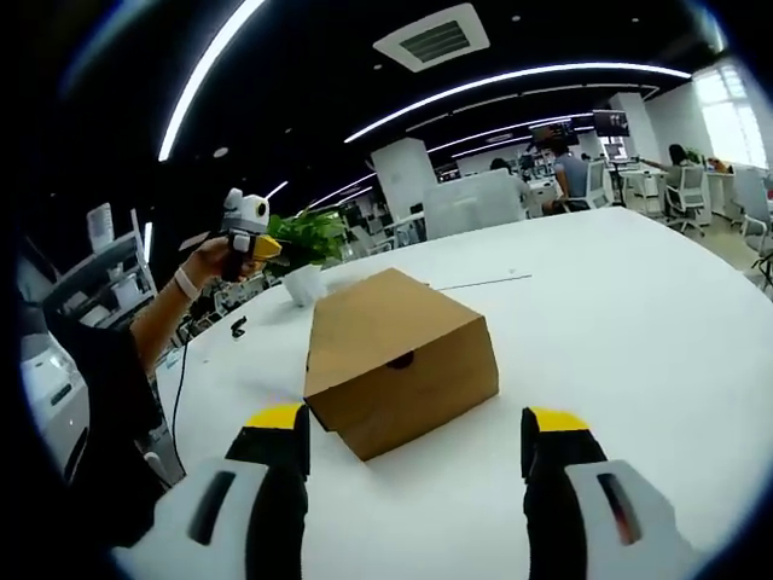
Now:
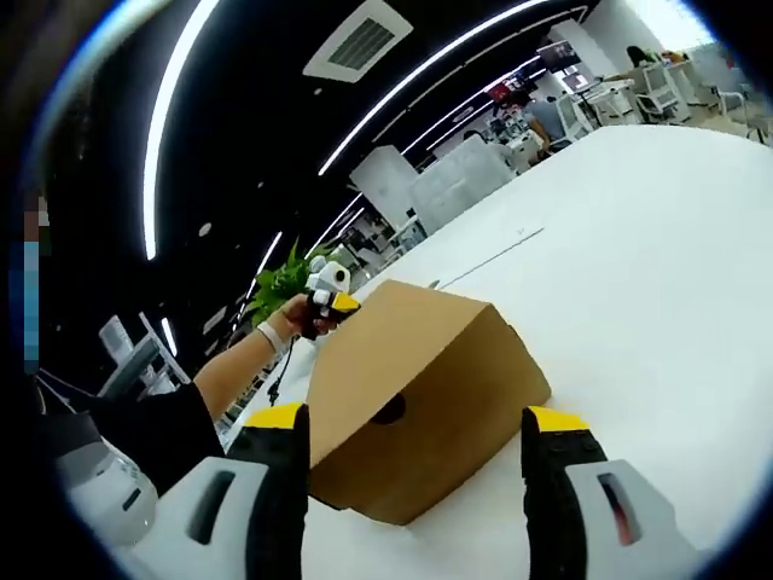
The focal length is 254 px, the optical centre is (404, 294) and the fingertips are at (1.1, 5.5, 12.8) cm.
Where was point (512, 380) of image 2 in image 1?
[478, 371]
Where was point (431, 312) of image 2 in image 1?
[431, 306]
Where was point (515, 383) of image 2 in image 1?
[478, 374]
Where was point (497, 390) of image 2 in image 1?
[465, 375]
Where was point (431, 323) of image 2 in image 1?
[430, 314]
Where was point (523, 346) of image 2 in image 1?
[492, 351]
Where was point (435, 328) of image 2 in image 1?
[433, 319]
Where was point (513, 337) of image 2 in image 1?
[488, 343]
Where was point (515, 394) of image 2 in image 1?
[476, 382]
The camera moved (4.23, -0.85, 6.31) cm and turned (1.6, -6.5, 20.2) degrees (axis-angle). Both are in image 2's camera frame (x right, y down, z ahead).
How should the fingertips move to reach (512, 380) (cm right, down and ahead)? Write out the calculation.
Same point in image 1: (478, 371)
Lens distortion: too large to triangulate
Estimated depth ≈ 14.0 cm
Right of the camera ≈ 6.6 cm
Down from the camera ≈ 5.3 cm
Offset = (right, down, depth) - fingertips = (6.6, 5.3, 14.0) - (1.1, 5.5, 12.8) = (5.5, -0.2, 1.2) cm
Between the fingers? no
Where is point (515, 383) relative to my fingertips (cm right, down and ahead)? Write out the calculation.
Same point in image 1: (478, 374)
Lens distortion: too large to triangulate
Estimated depth ≈ 14.1 cm
Right of the camera ≈ 6.9 cm
Down from the camera ≈ 5.6 cm
Offset = (right, down, depth) - fingertips = (6.9, 5.6, 14.1) - (1.1, 5.5, 12.8) = (5.8, 0.1, 1.3) cm
Between the fingers? no
